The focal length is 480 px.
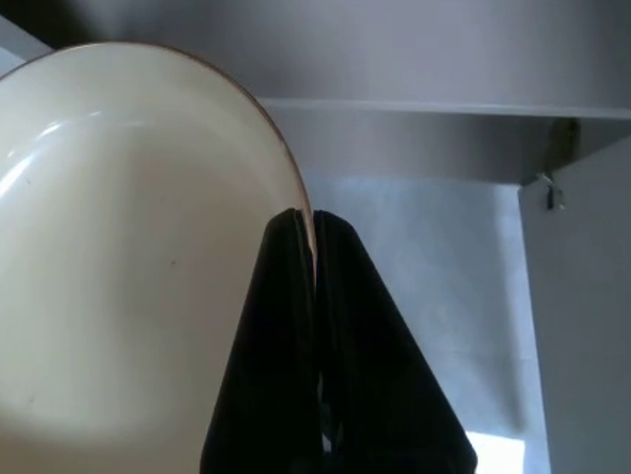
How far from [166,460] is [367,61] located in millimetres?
318

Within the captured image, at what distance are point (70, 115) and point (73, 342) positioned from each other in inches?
3.02

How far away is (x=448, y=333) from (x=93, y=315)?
66.0cm

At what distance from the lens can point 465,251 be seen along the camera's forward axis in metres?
0.742

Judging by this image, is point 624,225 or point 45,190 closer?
point 45,190

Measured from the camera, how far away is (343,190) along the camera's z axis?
0.771 metres

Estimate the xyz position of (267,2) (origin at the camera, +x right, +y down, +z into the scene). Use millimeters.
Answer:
(-39, -189, 383)

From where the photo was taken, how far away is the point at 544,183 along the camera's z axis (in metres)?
0.526

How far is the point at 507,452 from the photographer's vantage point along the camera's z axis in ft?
2.383

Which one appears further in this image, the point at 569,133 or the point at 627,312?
the point at 569,133

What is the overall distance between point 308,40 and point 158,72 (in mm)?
260

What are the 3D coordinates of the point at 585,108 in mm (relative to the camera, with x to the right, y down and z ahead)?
(186, -89, 348)

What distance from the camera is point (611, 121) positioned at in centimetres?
40.1

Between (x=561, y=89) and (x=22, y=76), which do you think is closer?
(x=22, y=76)

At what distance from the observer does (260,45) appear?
38.3 centimetres

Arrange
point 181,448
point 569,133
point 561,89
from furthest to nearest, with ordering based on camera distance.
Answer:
point 569,133 → point 561,89 → point 181,448

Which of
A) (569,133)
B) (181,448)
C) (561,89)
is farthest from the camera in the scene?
(569,133)

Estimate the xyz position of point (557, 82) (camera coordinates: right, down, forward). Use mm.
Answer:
(169, -109, 351)

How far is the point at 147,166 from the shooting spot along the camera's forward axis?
158 mm

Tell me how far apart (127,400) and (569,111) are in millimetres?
344

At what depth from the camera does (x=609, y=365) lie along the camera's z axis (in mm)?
414

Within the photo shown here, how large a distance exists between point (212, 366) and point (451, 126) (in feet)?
1.821

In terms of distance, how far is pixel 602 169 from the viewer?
1.311 feet
